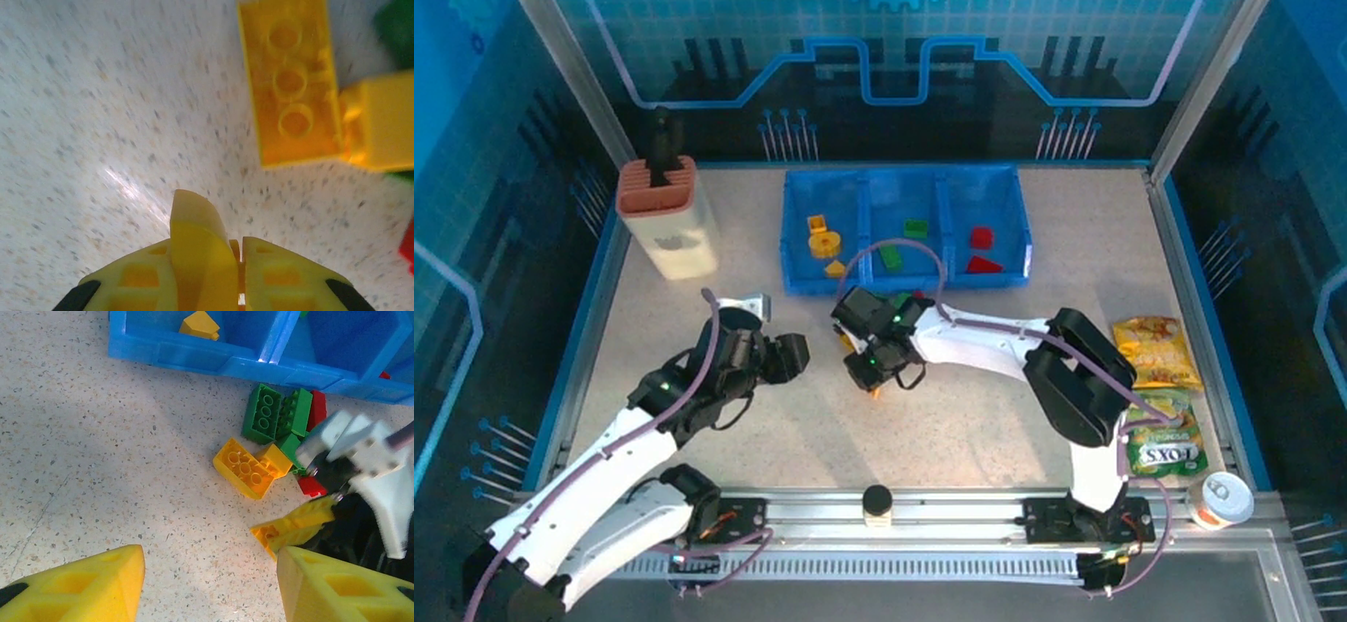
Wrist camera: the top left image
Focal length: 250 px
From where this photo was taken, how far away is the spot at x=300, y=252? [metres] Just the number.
0.126
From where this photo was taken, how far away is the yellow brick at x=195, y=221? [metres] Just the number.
0.071
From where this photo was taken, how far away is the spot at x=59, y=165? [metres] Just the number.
0.137
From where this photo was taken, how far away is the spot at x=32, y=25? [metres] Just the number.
0.129
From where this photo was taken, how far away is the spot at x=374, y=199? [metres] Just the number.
0.117
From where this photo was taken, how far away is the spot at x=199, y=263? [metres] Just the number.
0.070
